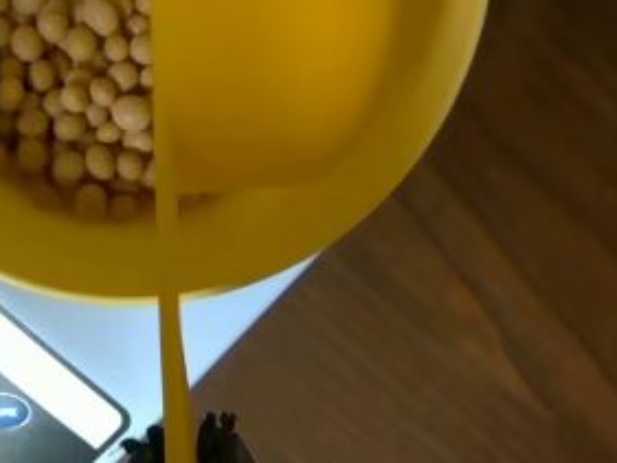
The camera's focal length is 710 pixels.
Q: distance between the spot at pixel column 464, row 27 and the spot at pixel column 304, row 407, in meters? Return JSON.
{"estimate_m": 0.134}
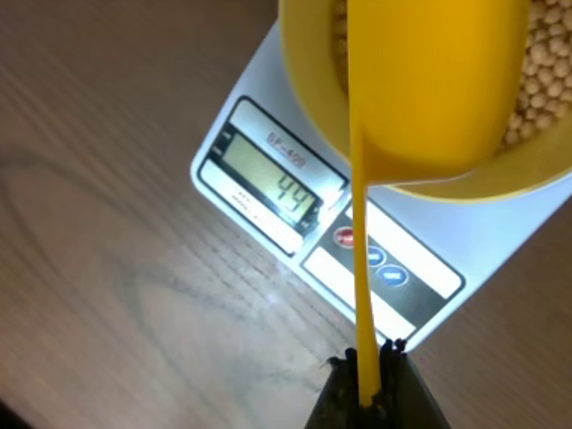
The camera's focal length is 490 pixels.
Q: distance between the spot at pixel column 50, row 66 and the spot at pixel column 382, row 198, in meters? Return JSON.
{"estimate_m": 0.213}
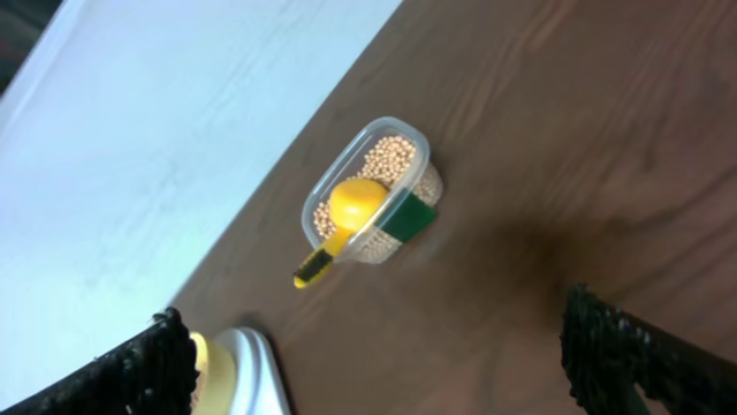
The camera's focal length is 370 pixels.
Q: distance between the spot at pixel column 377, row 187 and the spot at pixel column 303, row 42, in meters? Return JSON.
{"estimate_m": 0.375}
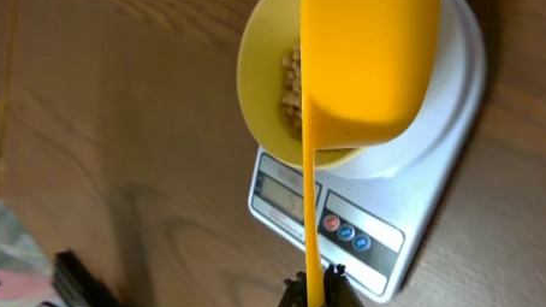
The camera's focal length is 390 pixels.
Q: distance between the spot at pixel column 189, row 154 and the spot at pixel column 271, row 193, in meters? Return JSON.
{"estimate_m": 0.141}
